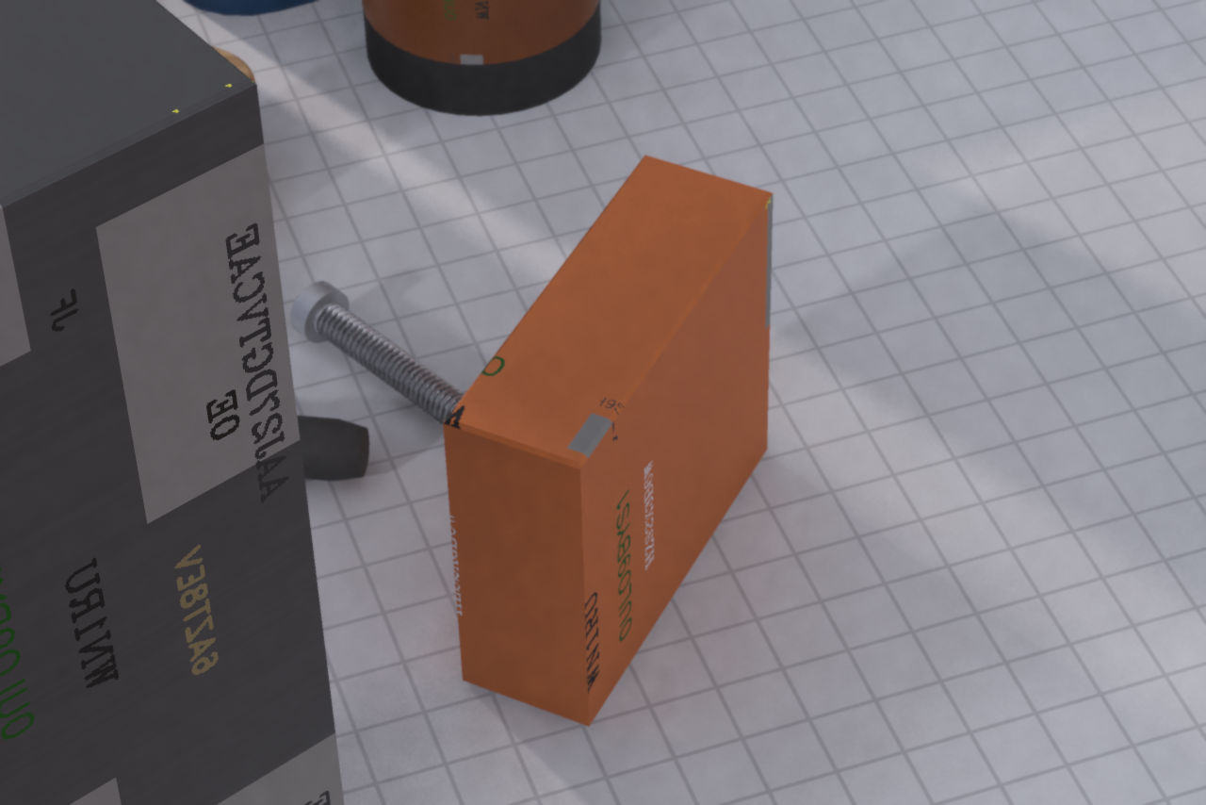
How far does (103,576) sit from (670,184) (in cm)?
20.0

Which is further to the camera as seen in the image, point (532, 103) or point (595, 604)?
point (532, 103)

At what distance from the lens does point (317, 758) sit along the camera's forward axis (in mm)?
478

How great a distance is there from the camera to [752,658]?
600 millimetres

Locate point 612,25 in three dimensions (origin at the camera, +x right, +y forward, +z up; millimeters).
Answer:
(2, 746, 90)

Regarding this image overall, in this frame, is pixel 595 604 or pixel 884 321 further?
pixel 884 321

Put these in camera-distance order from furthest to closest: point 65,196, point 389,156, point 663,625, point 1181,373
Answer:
point 389,156 > point 1181,373 > point 663,625 > point 65,196

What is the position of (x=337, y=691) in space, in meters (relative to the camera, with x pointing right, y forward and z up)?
(-0.051, 0.596, -0.055)

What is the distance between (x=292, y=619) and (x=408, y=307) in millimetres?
226

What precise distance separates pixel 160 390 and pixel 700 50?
34.8cm

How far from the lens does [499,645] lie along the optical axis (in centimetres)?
58.4

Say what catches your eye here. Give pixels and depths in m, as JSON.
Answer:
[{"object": "bolt", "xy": [370, 349], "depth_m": 0.652}]

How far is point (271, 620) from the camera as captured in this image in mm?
452

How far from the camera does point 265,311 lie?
1.361 ft

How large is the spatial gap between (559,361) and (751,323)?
0.194 feet

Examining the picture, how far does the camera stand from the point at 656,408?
568mm

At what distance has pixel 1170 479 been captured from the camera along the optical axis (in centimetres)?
63.3

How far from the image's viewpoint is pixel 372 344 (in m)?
0.652
